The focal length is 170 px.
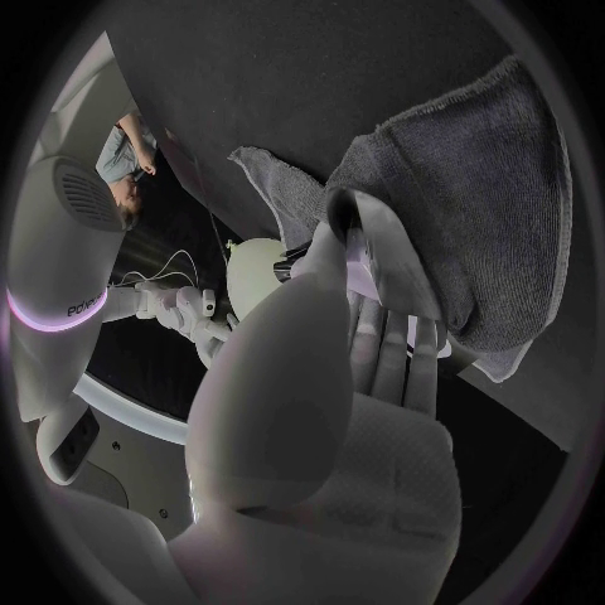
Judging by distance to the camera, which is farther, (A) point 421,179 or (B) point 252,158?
(B) point 252,158

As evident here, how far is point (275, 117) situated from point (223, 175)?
18.4cm

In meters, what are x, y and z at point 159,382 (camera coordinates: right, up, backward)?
(-1.240, -0.554, -1.103)

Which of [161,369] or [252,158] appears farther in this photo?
[161,369]

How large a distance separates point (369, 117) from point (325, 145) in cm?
3.8

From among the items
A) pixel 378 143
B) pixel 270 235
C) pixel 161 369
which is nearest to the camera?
pixel 378 143

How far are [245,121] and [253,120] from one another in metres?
0.012

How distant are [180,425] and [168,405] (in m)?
0.201

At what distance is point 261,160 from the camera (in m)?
0.139

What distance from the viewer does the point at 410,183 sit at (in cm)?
6.8

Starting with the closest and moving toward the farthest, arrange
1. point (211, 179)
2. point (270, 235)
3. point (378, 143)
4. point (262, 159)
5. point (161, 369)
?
1. point (378, 143)
2. point (262, 159)
3. point (211, 179)
4. point (270, 235)
5. point (161, 369)

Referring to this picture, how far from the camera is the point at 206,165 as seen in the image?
230 millimetres

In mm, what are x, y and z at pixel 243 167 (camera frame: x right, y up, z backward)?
(-66, 120, -161)

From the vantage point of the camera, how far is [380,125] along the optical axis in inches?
2.47

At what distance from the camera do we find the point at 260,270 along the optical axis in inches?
11.46

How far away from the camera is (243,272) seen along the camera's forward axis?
291 mm

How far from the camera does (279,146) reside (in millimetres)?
117

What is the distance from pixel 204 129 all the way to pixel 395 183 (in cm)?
20.4

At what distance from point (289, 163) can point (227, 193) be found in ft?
0.759

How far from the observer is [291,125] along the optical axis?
92mm

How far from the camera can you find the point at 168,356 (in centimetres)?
112.7

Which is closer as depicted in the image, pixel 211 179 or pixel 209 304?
pixel 211 179

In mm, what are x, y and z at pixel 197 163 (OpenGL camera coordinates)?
(-195, 204, -239)
